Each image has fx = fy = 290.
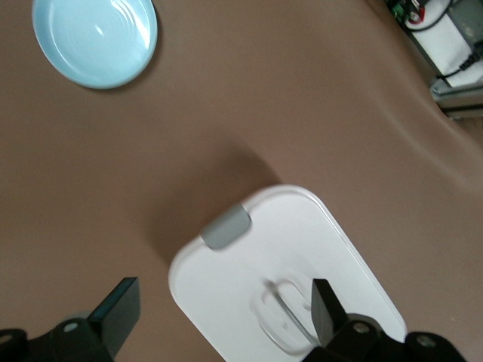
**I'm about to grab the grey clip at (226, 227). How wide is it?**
approx. 36 mm

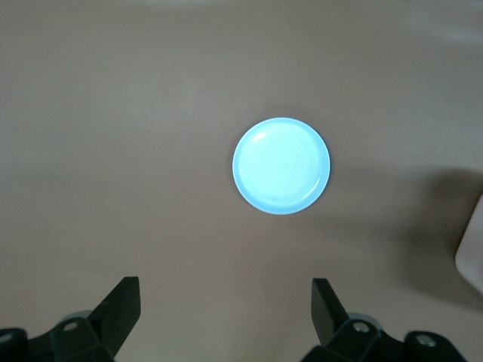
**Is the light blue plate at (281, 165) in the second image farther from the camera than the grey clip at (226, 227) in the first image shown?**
yes

